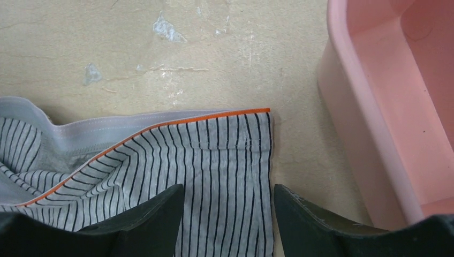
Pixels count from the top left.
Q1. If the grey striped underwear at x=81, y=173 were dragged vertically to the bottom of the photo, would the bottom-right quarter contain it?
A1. no

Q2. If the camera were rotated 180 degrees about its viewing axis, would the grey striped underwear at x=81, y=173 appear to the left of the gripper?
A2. no

